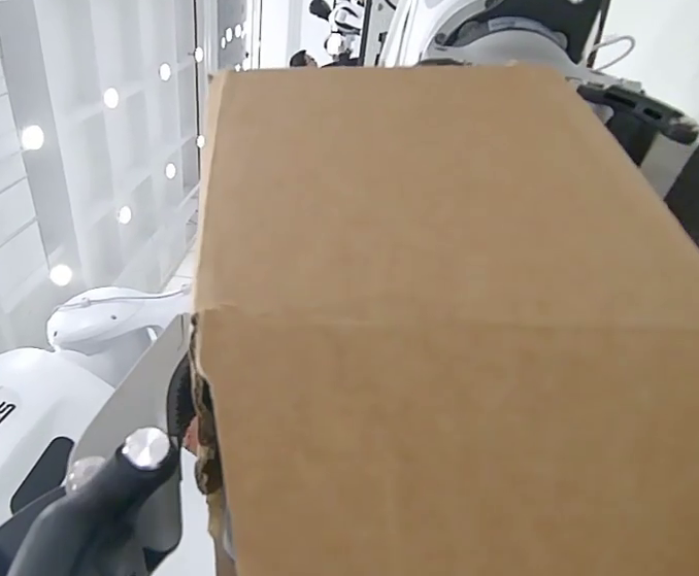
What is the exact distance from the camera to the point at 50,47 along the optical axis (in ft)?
13.22

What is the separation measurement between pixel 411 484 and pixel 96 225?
5603 millimetres

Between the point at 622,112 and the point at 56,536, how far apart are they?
8.02 inches

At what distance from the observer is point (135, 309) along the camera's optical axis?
0.51 m

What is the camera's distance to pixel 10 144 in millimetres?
3925

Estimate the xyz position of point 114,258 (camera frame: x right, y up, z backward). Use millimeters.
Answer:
(-2703, 388, -5301)

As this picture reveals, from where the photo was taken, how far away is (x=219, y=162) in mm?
93

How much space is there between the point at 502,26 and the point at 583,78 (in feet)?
0.15

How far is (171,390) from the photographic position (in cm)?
9.5

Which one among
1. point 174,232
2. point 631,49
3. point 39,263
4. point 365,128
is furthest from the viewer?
point 174,232

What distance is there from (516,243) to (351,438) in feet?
0.14

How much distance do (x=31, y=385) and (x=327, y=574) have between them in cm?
37.8

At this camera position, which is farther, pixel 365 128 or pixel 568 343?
pixel 365 128

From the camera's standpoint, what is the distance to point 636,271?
3.26 inches

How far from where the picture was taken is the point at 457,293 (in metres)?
0.08

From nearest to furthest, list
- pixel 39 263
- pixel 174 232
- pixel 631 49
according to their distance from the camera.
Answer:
1. pixel 631 49
2. pixel 39 263
3. pixel 174 232

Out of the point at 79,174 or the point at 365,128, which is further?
the point at 79,174

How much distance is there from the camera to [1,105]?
3.81 m

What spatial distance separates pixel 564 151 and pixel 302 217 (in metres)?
0.06

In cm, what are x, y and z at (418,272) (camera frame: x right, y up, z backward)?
(1.0, 0.3, -7.8)

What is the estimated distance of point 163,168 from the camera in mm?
6095

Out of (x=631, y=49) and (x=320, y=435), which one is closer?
(x=320, y=435)

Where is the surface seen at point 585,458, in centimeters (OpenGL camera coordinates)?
(3.0, -2.2, -7.0)
